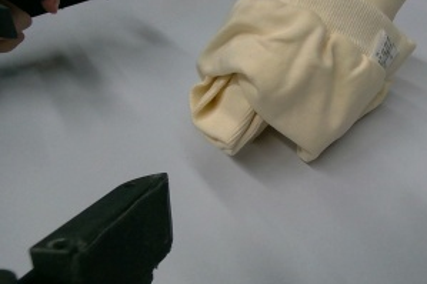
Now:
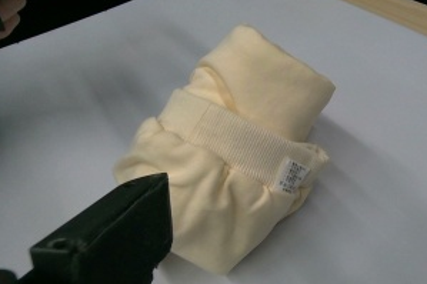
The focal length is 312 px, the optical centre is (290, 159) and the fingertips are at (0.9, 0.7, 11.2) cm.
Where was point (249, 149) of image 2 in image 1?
[348, 16]
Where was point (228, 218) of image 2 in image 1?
[330, 81]
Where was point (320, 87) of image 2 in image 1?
out of view
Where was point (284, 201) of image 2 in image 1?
[378, 77]
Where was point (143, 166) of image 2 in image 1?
[241, 36]
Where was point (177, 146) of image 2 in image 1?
[280, 8]
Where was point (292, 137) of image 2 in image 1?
[385, 13]
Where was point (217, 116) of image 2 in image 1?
out of view
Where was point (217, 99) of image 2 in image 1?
out of view
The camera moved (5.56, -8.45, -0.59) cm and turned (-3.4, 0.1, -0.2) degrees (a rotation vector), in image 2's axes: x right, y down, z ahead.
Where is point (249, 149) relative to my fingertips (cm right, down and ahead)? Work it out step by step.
In image 1: (348, 16)
Lens distortion: small
Without the rotation = (348, 16) rotated by (3.4, -0.1, 0.2) degrees = (350, -7)
Disparity in y = -7 - 149 = -156 px
Pixels from centre = -7 - 159 = -166 px
Depth = (focal length * move down - pixels from centre * move ahead) / disparity = (312 * (-8.45) - (-166) * (-0.59)) / (-156) = (-2636.4 - 97.94) / (-156) = -2734.34 / (-156) = 17.5 cm
Right of the camera = (x - centre x) * depth / focal length = (249 - 290) * 17.5 / 312 = -2.3 cm
Down from the camera = (y - centre y) * depth / focal length = (149 - 159) * 17.5 / 312 = -0.6 cm
Offset = (right, down, depth) - fingertips = (-2.3, -0.6, 17.5) - (0.9, 0.7, 11.2) = (-3.2, -1.3, 6.3) cm
Would closing now pinch that exact spot? no
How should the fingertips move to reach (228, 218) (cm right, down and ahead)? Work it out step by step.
In image 1: (330, 81)
Lens distortion: small
Without the rotation = (330, 81) rotated by (3.4, -0.1, 0.2) degrees = (330, 61)
Disparity in y = 61 - 218 = -157 px
Pixels from centre = 61 - 159 = -98 px
Depth = (focal length * move down - pixels from centre * move ahead) / disparity = (312 * (-8.45) - (-98) * (-0.59)) / (-157) = (-2636.4 - 57.82) / (-157) = -2694.22 / (-157) = 17.2 cm
Right of the camera = (x - centre x) * depth / focal length = (228 - 290) * 17.2 / 312 = -3.4 cm
Down from the camera = (y - centre y) * depth / focal length = (218 - 159) * 17.2 / 312 = 3.3 cm
Offset = (right, down, depth) - fingertips = (-3.4, 3.3, 17.2) - (0.9, 0.7, 11.2) = (-4.3, 2.6, 6.0) cm
Would closing now pinch that exact spot? no
